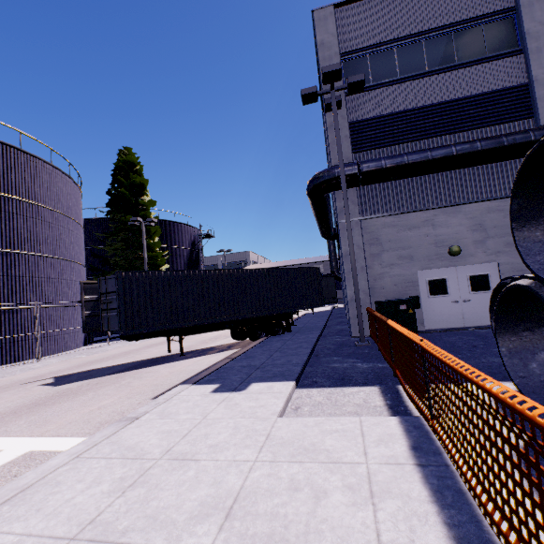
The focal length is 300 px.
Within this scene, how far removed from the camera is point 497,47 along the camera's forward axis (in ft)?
41.4

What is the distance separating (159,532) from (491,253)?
13.9m

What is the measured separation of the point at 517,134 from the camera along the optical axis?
35.6 ft

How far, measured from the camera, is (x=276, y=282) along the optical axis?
15.9 metres

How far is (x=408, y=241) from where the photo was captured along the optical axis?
502 inches

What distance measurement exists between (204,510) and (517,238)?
539 centimetres

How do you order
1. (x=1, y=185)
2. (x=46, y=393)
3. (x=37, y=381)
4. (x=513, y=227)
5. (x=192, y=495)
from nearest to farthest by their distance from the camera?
(x=192, y=495), (x=513, y=227), (x=46, y=393), (x=37, y=381), (x=1, y=185)

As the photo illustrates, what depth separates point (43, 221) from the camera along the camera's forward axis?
60.9ft

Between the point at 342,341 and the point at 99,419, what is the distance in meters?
8.89

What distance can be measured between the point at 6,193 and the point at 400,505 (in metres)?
22.2

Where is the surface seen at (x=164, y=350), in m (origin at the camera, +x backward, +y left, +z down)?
(-15.78, 5.71, 4.20)

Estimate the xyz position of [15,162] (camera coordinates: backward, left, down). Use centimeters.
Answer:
(-1734, 1474, -626)

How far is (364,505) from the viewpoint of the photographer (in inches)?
100

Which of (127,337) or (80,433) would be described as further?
(127,337)

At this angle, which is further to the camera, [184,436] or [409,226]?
[409,226]

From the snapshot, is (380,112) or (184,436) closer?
(184,436)

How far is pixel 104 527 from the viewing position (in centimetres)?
259

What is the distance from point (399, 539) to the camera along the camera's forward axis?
2.16 m

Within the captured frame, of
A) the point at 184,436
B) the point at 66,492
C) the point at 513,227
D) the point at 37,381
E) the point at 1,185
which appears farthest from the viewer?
the point at 1,185

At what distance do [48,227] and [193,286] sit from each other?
12477 millimetres

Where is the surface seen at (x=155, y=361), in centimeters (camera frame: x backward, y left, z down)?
(-1253, 489, 381)

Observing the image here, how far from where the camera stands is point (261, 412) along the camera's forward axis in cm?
493

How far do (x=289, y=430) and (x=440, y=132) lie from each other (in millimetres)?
13654
